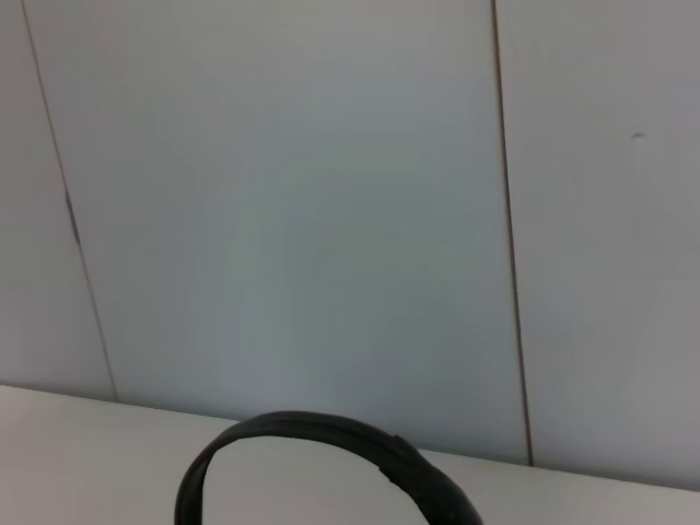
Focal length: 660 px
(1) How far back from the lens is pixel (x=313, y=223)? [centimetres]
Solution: About 48.5 centimetres
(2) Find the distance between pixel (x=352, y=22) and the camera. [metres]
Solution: About 0.428 metres
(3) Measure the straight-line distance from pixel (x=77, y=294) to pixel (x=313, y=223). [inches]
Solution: About 10.8 inches
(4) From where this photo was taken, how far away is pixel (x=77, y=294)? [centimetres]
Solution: About 62.2 centimetres
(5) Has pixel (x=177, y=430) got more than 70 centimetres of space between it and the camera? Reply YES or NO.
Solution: NO
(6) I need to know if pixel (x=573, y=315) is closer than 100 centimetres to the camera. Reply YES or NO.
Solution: YES
